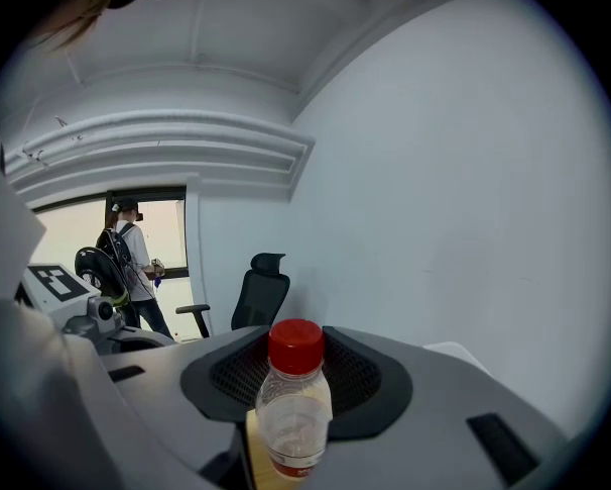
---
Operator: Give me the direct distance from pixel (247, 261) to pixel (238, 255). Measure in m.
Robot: 0.11
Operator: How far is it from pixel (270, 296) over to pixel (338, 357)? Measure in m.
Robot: 0.96
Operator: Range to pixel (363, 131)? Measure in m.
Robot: 0.80
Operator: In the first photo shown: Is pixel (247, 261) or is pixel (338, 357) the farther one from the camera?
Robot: pixel (247, 261)
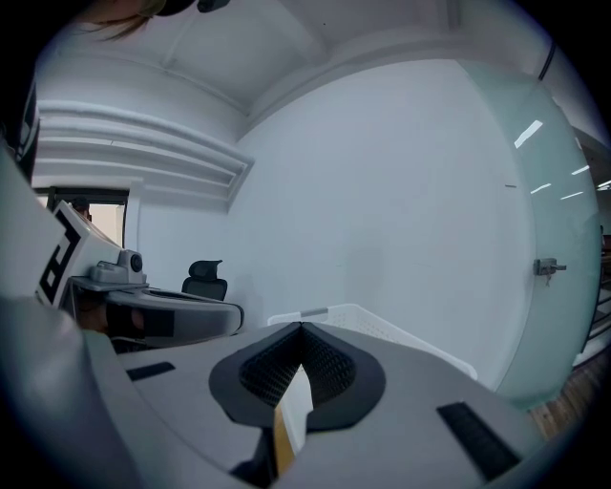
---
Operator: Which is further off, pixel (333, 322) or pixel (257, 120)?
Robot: pixel (257, 120)
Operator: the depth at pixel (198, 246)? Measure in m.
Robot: 1.31
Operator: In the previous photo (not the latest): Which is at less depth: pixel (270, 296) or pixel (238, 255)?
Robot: pixel (270, 296)
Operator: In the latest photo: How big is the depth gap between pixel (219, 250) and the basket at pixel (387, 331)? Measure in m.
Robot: 1.20
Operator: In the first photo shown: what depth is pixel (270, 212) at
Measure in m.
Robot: 1.52
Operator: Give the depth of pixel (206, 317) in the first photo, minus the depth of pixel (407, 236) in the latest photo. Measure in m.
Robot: 0.54
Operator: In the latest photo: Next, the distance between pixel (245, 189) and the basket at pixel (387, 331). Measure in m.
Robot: 1.56
